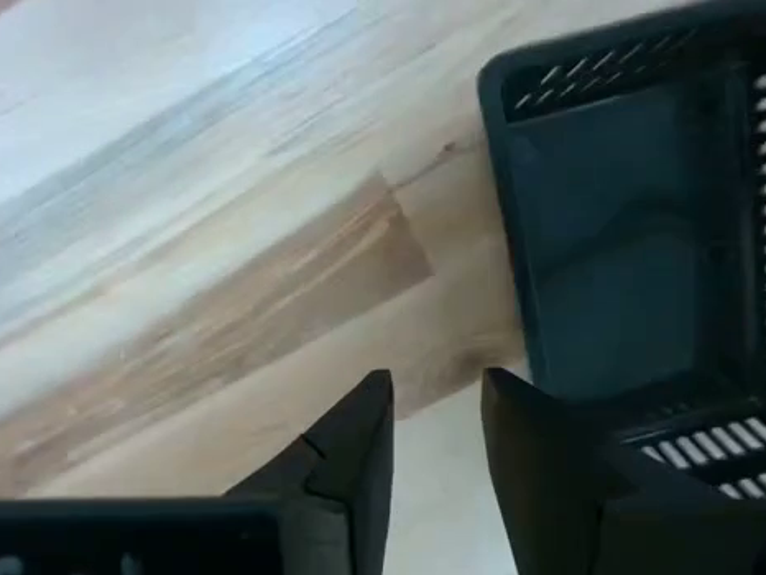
Looking through the wrist camera, the vertical separation between the gripper's forward line and the black basket located at (696,125) is 2.0 inches up.
To be level with the black basket located at (696,125), the gripper must still advance 3.7 inches.
Relative to the jaws, the side-to-side position of the black basket located at (696,125) is 3.7 inches right.
